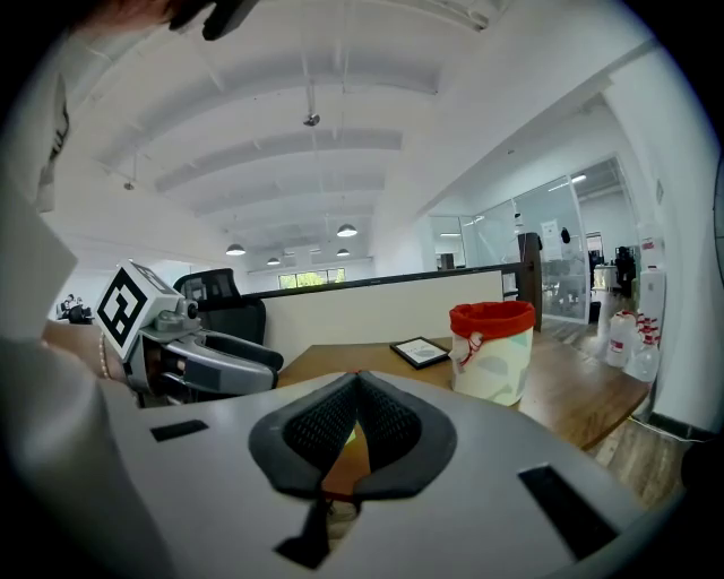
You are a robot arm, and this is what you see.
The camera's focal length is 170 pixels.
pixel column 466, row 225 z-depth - 3.793 meters
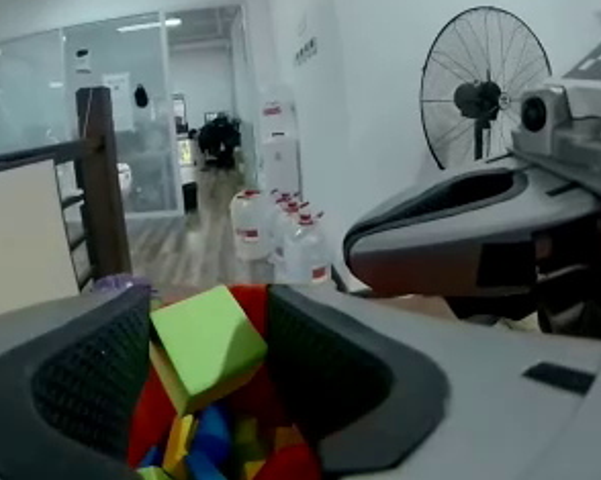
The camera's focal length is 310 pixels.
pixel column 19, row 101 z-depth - 2.370 meters
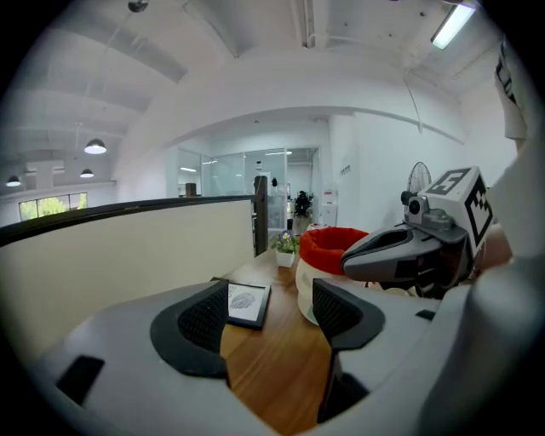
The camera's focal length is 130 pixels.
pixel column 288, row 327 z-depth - 0.241 meters
